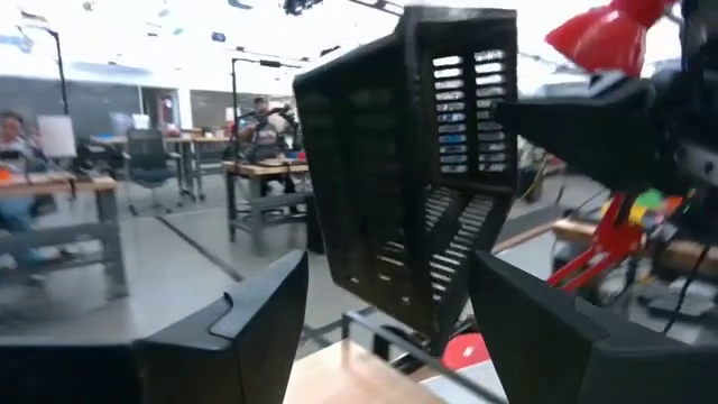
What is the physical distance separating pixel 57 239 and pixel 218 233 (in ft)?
5.337

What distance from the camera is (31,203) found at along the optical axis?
2430mm

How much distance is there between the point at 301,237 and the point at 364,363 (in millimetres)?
3570

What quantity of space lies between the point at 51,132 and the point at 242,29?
239.7 cm

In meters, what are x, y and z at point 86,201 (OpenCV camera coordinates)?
(-1.991, -0.026, 2.608)

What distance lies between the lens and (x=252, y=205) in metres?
3.352

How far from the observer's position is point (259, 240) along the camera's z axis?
3739mm

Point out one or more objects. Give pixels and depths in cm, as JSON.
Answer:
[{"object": "basket", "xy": [415, 168], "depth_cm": 14.8}]

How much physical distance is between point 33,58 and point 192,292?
8.891 feet

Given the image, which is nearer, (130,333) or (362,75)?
(362,75)

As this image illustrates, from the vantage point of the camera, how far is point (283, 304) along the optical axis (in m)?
0.078

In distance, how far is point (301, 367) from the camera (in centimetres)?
35.9

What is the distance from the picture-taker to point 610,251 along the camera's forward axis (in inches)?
17.92

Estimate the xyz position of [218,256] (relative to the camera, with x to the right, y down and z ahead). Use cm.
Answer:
(-130.4, 46.8, 330.3)

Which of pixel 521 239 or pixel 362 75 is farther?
pixel 521 239

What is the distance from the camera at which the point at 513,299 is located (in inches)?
3.11

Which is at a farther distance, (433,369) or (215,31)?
(215,31)

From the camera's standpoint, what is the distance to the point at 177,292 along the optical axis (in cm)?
262.8
